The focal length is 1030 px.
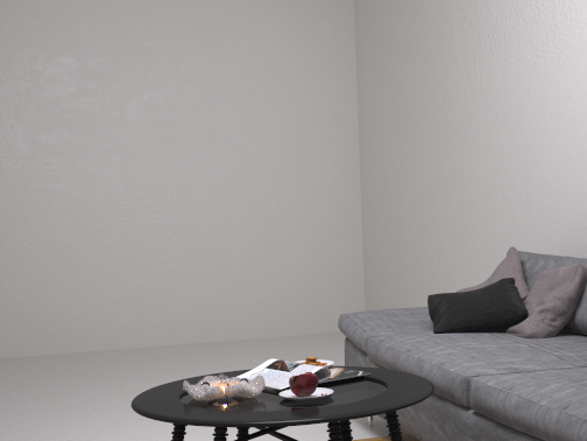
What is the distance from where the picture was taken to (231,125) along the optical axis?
8.08 meters

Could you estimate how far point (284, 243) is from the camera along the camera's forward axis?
819 centimetres

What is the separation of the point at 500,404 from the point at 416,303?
13.2 feet

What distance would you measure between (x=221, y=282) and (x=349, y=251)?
1.06m

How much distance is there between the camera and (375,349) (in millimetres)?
4386

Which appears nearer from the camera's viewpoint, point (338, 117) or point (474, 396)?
point (474, 396)

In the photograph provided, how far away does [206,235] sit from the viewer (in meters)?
8.04

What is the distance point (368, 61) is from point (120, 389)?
10.8ft

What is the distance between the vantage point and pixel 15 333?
7.72 m

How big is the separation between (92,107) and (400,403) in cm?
535

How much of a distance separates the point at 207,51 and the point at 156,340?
224 centimetres

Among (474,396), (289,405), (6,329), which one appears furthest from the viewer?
(6,329)

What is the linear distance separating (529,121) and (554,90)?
325 millimetres

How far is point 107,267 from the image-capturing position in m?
7.87

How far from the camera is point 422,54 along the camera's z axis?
22.6 ft

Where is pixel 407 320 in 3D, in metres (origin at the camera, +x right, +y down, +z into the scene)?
(0.52, 0.46, 4.73)

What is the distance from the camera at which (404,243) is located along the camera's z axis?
7.37 meters

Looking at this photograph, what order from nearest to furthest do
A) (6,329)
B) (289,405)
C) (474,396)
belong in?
(289,405), (474,396), (6,329)

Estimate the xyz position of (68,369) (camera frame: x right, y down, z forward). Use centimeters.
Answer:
(-148, 98, 702)

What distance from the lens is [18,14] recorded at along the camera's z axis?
770 cm

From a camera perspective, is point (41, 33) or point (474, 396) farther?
point (41, 33)

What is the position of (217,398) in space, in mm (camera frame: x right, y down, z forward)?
(-227, 533, 3154)
